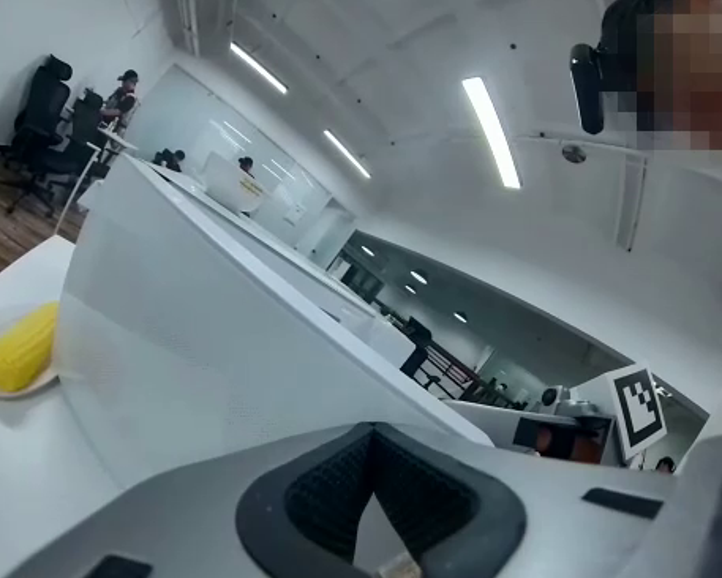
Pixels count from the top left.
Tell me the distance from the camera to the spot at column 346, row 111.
The estimated depth of the spot at column 346, row 111 from the camera is 4.28m.
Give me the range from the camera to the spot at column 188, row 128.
The picture puts the spot at column 188, row 128 at a depth of 3.60m.
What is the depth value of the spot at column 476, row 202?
In this image, the depth of the spot at column 476, row 202 is roughly 3.91m.
